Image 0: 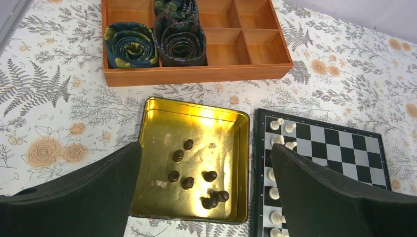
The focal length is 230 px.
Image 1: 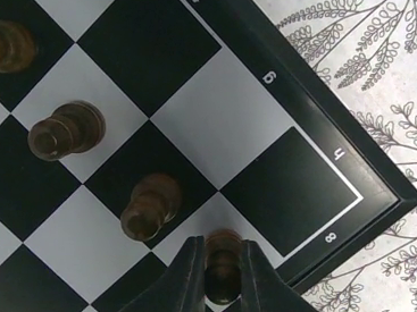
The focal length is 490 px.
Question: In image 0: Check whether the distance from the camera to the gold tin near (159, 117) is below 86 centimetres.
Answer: yes

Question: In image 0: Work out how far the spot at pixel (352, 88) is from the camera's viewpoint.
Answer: 52.5 centimetres

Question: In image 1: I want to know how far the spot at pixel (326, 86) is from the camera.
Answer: 14.7 centimetres

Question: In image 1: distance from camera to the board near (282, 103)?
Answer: 14.8 centimetres

